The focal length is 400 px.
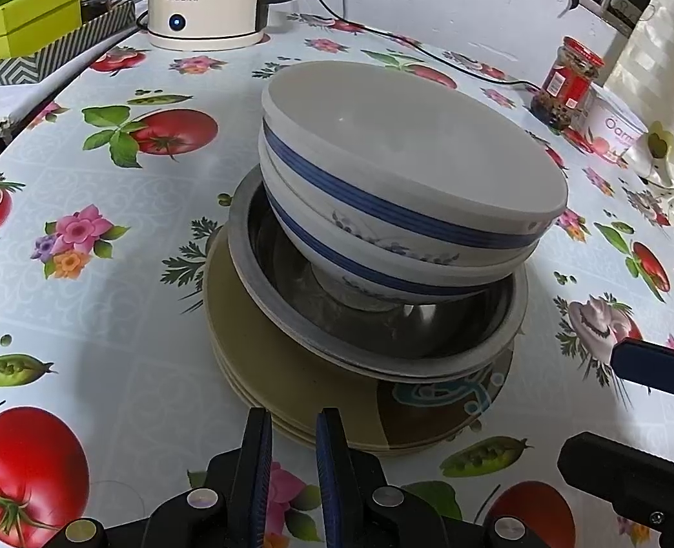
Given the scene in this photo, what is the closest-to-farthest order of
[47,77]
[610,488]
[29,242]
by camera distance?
[610,488] → [29,242] → [47,77]

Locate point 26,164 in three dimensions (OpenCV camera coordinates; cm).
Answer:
(-22.6, -9.1, 22.1)

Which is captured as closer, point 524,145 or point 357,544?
point 357,544

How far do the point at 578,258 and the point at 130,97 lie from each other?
16.23 inches

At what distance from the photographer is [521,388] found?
0.205 m

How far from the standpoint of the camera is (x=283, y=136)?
10.2cm

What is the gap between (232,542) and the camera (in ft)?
0.206

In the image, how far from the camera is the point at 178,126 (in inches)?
10.90

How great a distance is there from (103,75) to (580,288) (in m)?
0.477

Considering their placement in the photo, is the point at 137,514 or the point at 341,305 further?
the point at 341,305

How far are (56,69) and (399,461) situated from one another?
1.650 ft

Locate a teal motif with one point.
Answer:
(445, 393)

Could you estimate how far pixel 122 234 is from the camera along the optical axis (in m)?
0.204

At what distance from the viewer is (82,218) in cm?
20.5

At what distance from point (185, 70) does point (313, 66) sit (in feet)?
0.890

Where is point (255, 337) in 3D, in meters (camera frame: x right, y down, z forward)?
(-0.032, 0.025, 0.152)

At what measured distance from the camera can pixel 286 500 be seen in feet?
0.471

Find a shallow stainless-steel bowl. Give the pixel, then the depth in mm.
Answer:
(377, 333), 177 mm

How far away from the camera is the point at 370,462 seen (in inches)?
3.53

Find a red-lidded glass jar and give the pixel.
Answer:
(567, 84)
